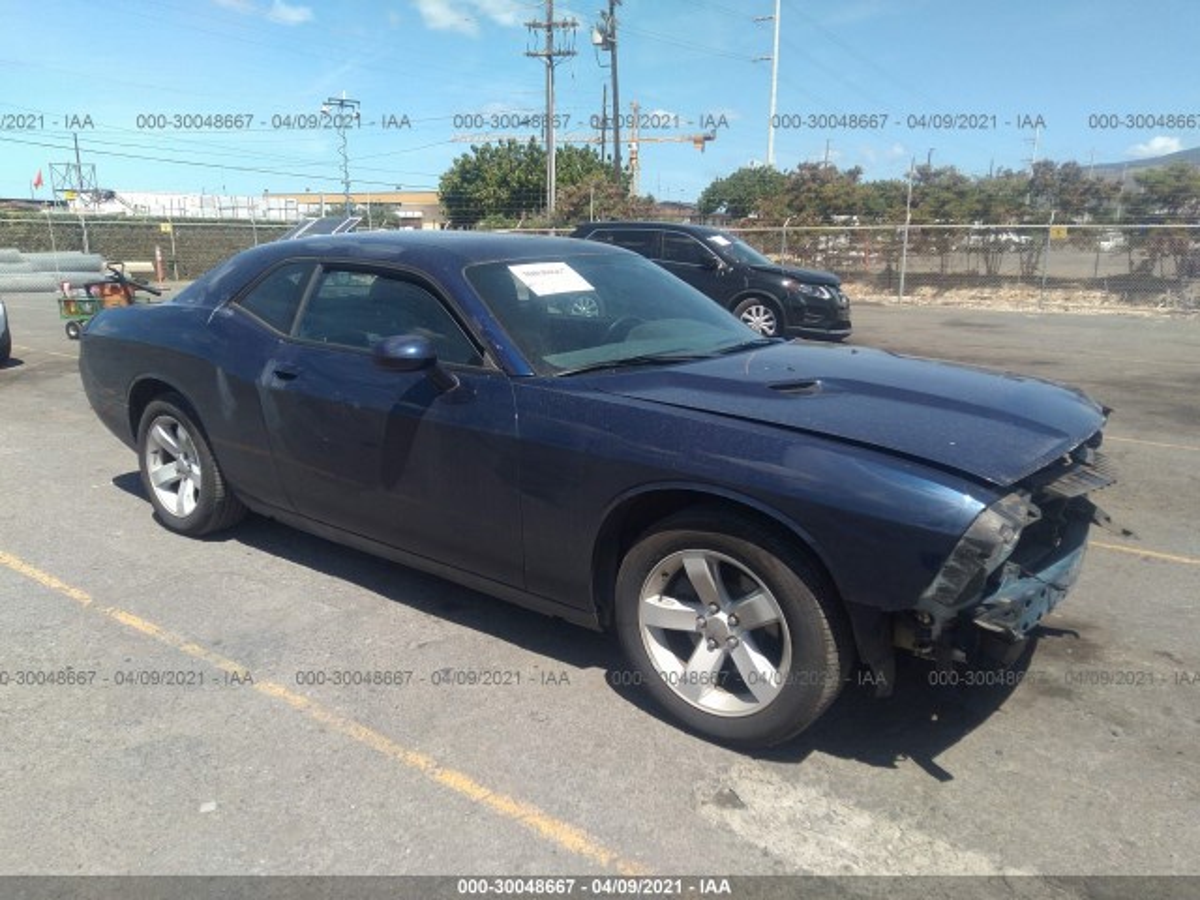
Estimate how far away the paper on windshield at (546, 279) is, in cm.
380.9
